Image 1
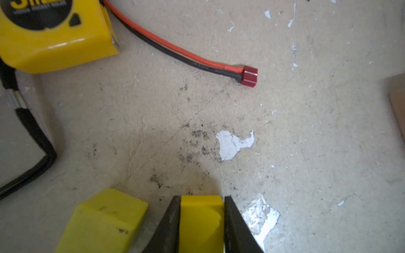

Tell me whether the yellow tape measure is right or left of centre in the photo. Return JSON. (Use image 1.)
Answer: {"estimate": "left"}
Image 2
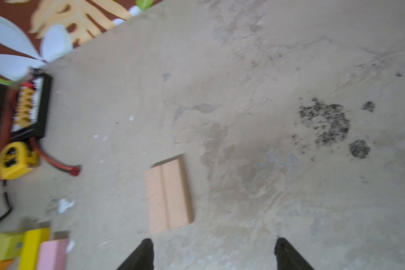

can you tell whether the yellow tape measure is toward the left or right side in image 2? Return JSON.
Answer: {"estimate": "left"}
